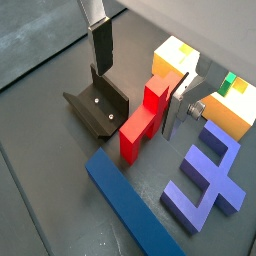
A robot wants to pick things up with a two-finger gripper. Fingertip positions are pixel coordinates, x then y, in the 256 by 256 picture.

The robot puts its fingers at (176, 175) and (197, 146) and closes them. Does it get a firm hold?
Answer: Yes

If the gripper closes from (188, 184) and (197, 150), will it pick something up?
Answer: Yes

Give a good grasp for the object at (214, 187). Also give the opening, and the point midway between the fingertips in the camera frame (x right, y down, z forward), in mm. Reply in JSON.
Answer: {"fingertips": [[178, 159], [213, 210]], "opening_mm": 86, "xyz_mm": [127, 76, 284]}

